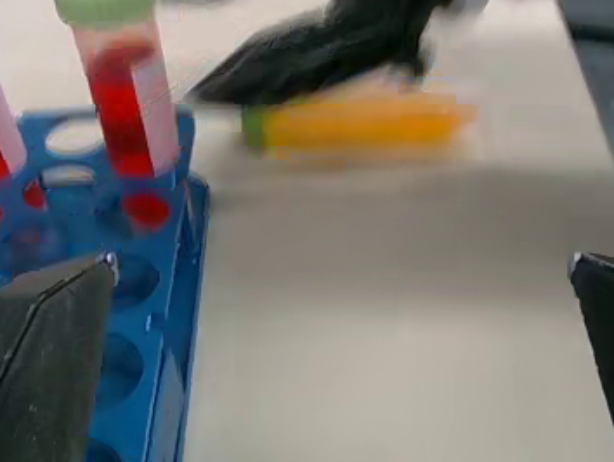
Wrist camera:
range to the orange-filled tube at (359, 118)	32.9 centimetres
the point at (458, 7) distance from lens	25.8 centimetres
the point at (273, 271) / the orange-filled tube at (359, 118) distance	9.4 centimetres
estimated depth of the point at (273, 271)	28.1 centimetres
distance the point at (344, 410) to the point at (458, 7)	15.3 centimetres
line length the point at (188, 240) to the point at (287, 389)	7.5 centimetres
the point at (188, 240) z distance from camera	27.5 centimetres
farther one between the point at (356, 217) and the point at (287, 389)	The point at (356, 217)
